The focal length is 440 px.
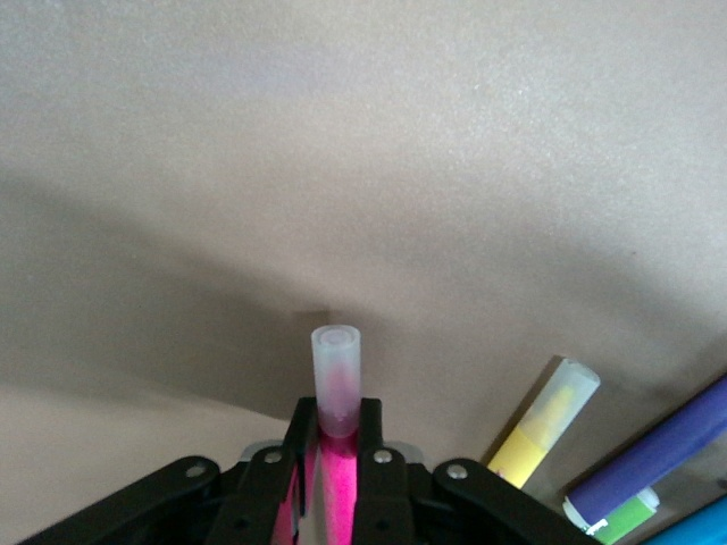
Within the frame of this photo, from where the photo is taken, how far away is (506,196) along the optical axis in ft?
0.465

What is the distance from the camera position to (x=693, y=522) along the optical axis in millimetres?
215

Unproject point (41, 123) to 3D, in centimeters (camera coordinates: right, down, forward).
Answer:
(-8.9, -4.2, 11.9)

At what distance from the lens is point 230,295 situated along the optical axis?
0.480 ft

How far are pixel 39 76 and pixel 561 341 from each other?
0.186m

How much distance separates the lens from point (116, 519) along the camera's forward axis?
0.092 metres

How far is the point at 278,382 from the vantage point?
0.533 feet

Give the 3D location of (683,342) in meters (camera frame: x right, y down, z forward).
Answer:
(0.126, 0.026, 0.173)

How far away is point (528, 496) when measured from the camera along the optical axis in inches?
3.98

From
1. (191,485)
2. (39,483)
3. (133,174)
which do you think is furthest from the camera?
(39,483)

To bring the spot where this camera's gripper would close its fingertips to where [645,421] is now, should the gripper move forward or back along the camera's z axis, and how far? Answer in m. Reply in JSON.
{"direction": "forward", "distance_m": 0.025}

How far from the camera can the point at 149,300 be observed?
0.472 ft

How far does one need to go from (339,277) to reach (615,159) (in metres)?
0.097

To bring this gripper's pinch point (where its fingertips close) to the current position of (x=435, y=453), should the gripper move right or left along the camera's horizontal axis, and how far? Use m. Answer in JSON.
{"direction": "right", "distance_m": 0.040}

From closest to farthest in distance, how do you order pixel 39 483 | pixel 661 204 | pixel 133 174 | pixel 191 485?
pixel 191 485 → pixel 133 174 → pixel 661 204 → pixel 39 483

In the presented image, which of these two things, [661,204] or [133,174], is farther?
[661,204]

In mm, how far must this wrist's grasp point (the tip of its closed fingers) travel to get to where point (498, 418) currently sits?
67

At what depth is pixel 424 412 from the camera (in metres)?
0.175

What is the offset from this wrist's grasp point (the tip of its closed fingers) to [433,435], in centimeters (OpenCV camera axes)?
(3.8, 0.3, 1.7)

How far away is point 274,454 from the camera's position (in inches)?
4.69

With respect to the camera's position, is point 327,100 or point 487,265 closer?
point 327,100

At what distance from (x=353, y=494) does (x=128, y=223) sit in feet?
0.388

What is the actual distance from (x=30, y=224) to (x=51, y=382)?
58 millimetres

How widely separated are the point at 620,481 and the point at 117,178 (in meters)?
0.227

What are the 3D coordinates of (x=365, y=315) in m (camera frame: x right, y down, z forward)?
(0.000, 0.013, 0.154)

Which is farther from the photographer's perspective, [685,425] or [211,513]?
[685,425]

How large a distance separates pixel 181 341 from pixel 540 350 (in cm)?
13.2
